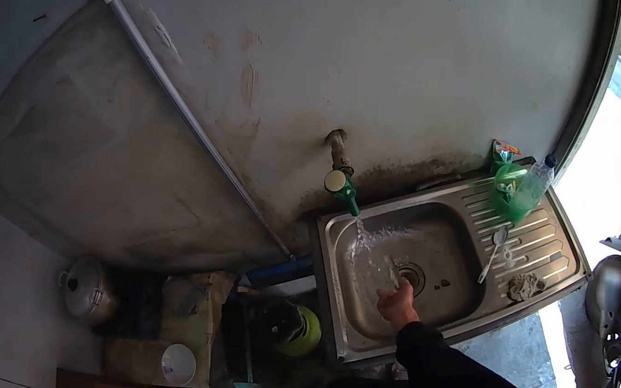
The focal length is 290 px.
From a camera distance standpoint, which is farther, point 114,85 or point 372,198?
point 372,198

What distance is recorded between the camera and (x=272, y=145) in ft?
2.043

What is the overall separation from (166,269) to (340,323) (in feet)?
2.403

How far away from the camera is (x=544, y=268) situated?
0.540 m

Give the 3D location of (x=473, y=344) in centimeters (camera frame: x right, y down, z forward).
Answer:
(80.4, 71.5, 106.6)

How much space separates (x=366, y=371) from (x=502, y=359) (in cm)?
69.1

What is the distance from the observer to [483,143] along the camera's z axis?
2.257 ft

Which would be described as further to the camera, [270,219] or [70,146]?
[270,219]

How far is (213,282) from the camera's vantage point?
1.038 m

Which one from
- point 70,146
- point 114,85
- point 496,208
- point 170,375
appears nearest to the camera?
point 114,85

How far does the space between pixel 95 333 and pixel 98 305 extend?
0.705 feet

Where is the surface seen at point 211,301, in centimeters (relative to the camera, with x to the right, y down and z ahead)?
(-38.1, 41.4, 99.4)

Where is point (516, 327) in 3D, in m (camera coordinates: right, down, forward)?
(1.048, 0.643, 1.025)

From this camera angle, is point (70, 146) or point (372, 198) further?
point (372, 198)

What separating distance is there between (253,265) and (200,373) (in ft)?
1.552

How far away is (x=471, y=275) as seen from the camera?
0.679 m

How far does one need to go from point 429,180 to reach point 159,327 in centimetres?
112.2

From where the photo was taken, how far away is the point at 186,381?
76.3 centimetres

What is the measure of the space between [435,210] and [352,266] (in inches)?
12.14

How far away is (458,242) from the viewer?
2.447 feet

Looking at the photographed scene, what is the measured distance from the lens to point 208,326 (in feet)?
3.076

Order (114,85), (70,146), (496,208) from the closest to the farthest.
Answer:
1. (114,85)
2. (70,146)
3. (496,208)

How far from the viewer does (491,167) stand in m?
0.730
